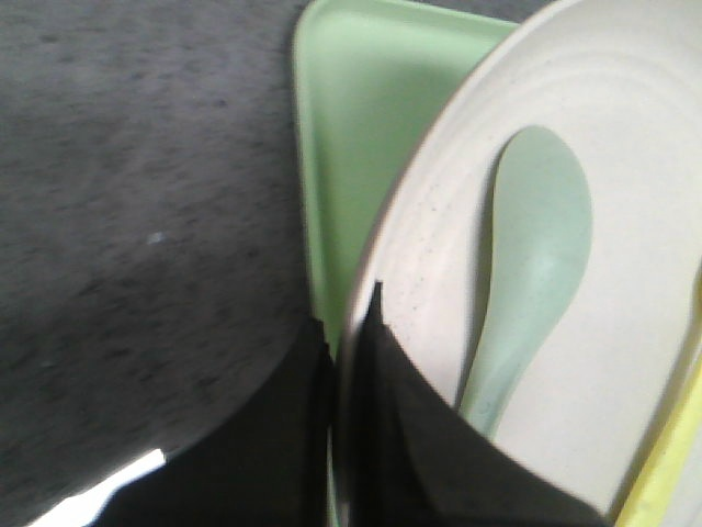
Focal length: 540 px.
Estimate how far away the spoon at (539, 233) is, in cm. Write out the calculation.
True size ≈ 8.5 cm
Edge pixels: (515, 384), (555, 135)
Size in the image = √((555 - 515)² + (384 - 135)²) = 252 px
Distance from the camera = focal length × true size / size in the image = 540 × 8.5 / 252 = 18.2 cm
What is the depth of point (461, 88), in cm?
12.6
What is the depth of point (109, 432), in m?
0.179
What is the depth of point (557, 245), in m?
0.187
